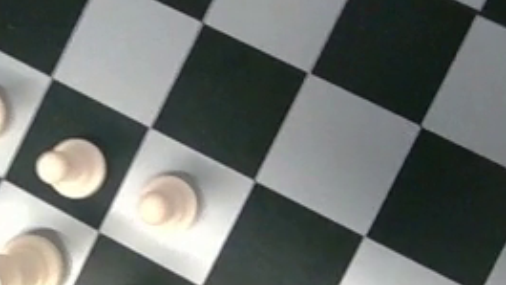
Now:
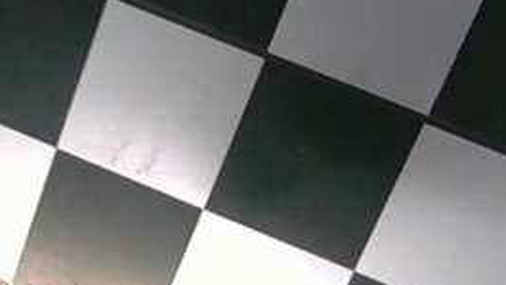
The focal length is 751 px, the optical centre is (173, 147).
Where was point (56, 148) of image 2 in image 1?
[202, 23]
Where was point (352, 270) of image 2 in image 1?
[419, 126]
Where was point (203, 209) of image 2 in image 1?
[308, 73]
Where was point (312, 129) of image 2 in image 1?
[394, 16]
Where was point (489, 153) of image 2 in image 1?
out of view
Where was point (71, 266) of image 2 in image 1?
[201, 116]
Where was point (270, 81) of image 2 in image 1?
out of view
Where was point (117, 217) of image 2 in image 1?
[242, 77]
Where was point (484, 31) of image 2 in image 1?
out of view
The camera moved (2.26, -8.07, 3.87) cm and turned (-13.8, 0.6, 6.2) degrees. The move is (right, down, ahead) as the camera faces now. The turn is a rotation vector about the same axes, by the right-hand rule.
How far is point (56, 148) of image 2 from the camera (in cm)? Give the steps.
Same point in image 1: (202, 23)
Lens distortion: small
With the camera's turn undone = (202, 23) rotated by (13.8, -0.6, -6.2) degrees = (171, -176)
Parallax in y = -176 − 148 = -324 px
Pixels from centre = -176 − 147 = -323 px
Depth = (focal length × move down − pixels from centre × move ahead) / parallax = (751 × (-8.07) − (-323) × 3.87) / (-324) = (-6060.57 − (-1250.01)) / (-324) = -4810.56 / (-324) = 14.8 cm
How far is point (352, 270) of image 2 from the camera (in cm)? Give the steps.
Same point in image 1: (419, 126)
Lens distortion: small
With the camera's turn undone = (419, 126) rotated by (13.8, -0.6, -6.2) degrees = (406, -87)
Parallax in y = -87 − 270 = -357 px
Pixels from centre = -87 − 147 = -234 px
Depth = (focal length × move down − pixels from centre × move ahead) / parallax = (751 × (-8.07) − (-234) × 3.87) / (-357) = (-6060.57 − (-905.58)) / (-357) = -5154.99 / (-357) = 14.4 cm
